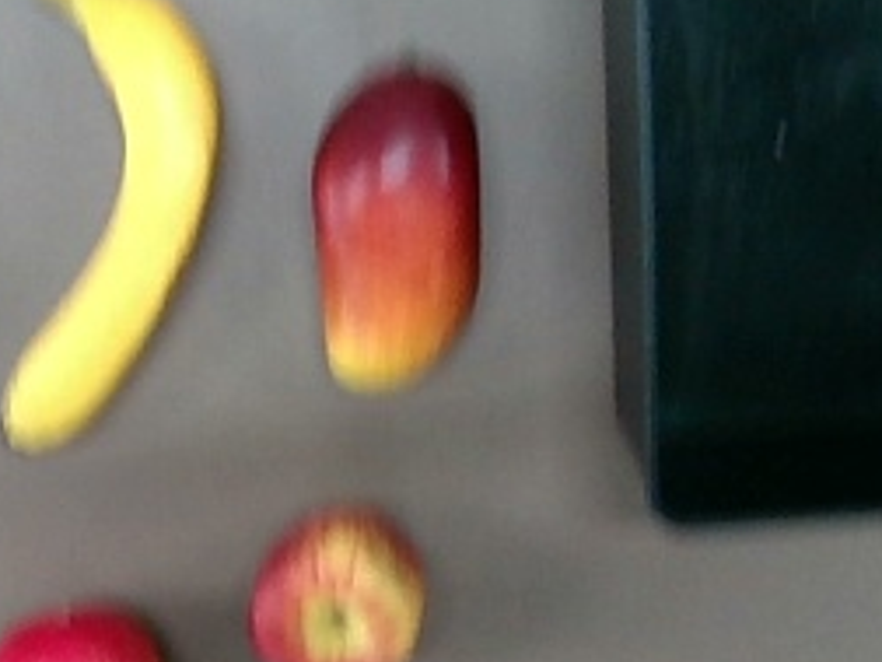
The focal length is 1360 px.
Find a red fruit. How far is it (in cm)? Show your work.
Position in the image: (397, 162)
Endpoints: (395, 68), (395, 387)
Size in the image = 387 − 68 = 319 px
Physical size ≈ 11.8 cm
Depth = focal length × physical size / size in the image = 1360 × 11.8 / 319 = 50.3 cm
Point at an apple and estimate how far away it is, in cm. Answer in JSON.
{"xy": [341, 576], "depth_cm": 51.8}
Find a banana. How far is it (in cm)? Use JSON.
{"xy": [148, 50], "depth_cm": 49.9}
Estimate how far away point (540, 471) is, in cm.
56.1
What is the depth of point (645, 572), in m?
0.570
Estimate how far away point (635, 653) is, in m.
0.578
